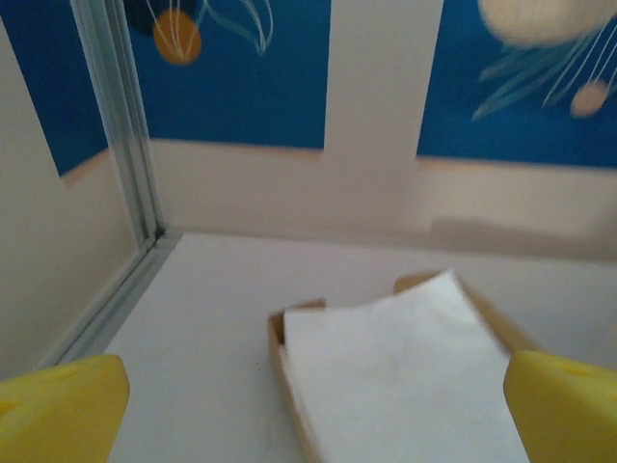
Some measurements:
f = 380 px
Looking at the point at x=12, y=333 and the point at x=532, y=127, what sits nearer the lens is the point at x=12, y=333.
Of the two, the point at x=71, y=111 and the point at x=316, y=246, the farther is the point at x=316, y=246.
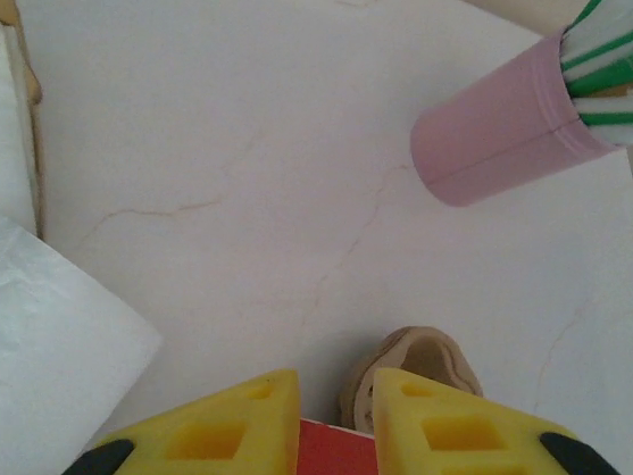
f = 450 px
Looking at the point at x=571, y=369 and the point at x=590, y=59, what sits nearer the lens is the point at x=590, y=59.
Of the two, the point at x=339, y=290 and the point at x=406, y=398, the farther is the point at x=339, y=290.
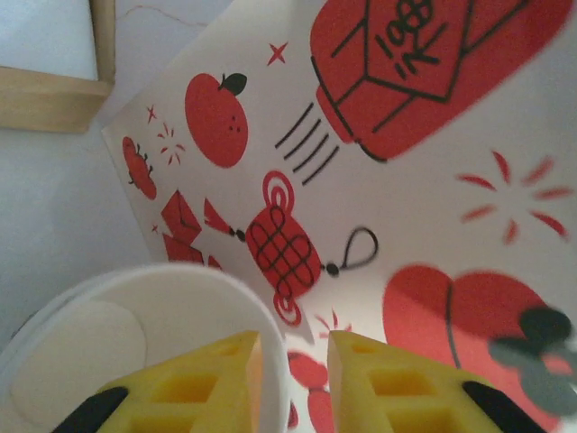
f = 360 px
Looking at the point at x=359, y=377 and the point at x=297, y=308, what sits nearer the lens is the point at x=359, y=377.
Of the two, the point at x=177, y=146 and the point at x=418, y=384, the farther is the point at x=177, y=146.
